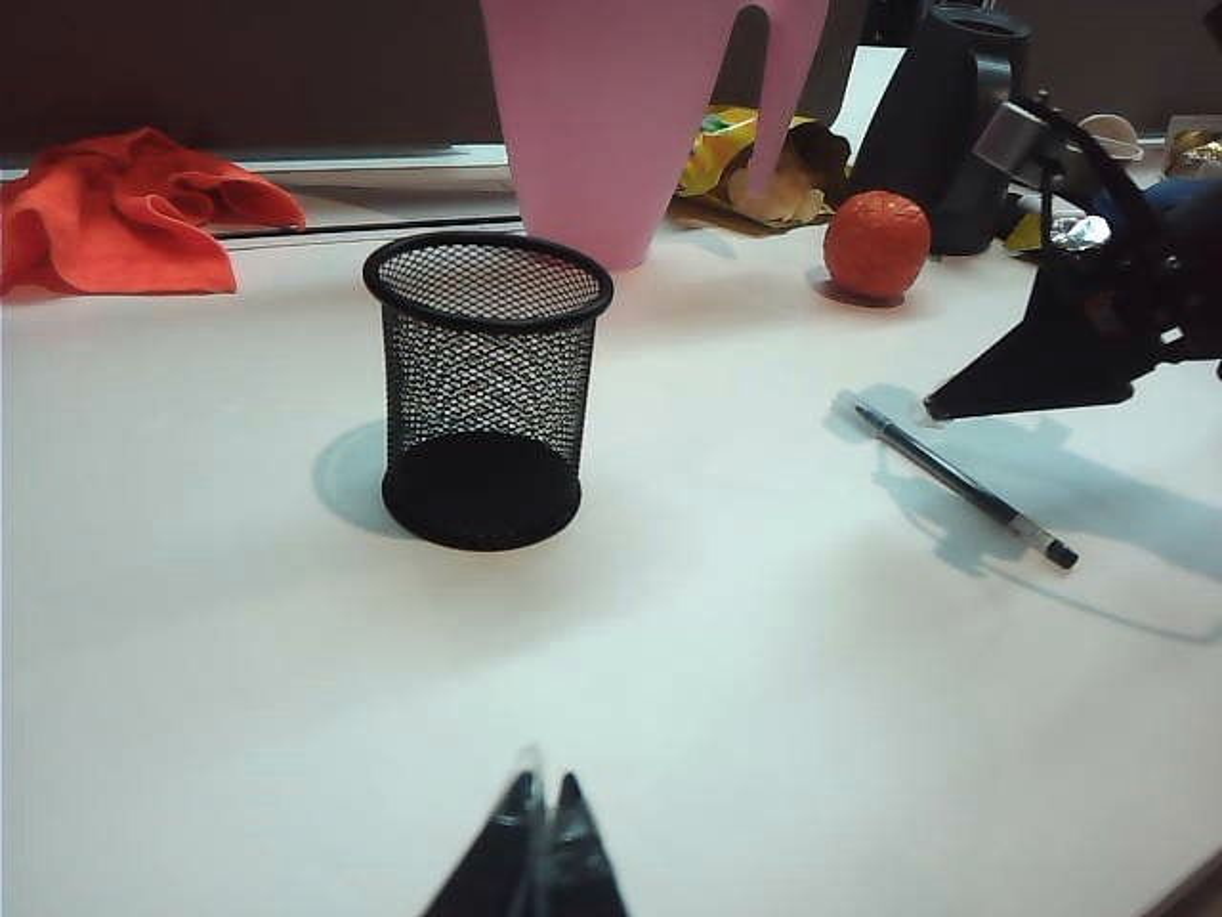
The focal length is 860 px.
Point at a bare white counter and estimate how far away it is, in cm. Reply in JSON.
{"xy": [764, 726], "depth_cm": 28.3}
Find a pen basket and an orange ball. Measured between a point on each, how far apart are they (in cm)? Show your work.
Pen basket: pixel (487, 392), depth ≈ 30.6 cm
Orange ball: pixel (877, 241), depth ≈ 57.8 cm
Gap in the image plane ≈ 24.8 cm
Depth gap = 57.8 - 30.6 = 27.2 cm
Total distance = √(gap in the image plane² + depth gap²) = √(24.8² + 27.2²) = 36.8 cm
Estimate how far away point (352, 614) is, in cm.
30.2
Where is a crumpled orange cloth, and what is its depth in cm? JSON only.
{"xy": [121, 209], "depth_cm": 52.7}
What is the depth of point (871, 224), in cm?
57.8
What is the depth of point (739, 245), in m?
0.68
